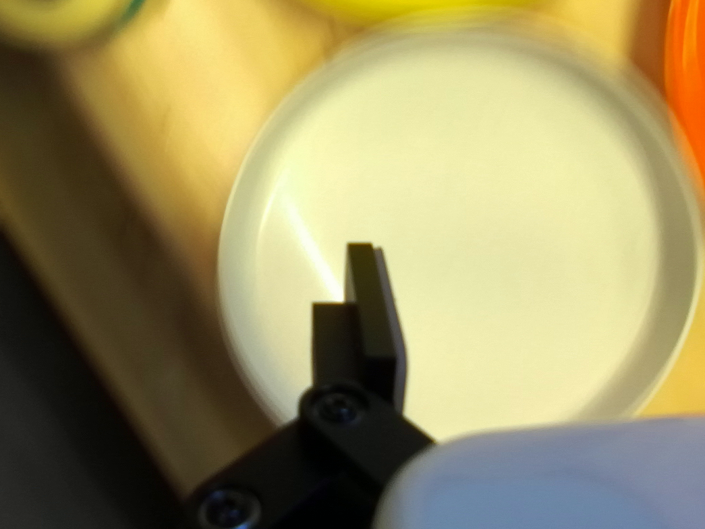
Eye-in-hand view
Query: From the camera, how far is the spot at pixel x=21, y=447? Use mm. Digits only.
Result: 476
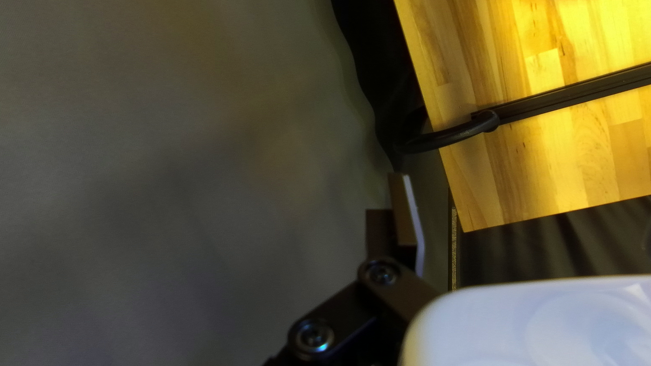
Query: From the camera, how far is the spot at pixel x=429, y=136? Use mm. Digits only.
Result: 505
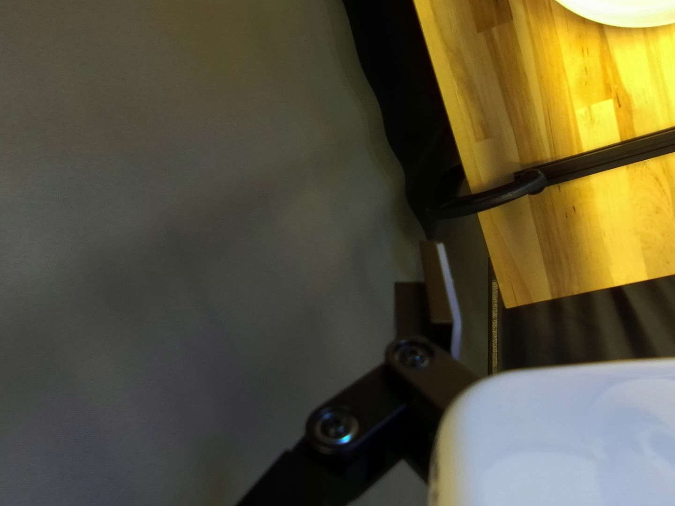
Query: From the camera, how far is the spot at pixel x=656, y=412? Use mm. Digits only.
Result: 67
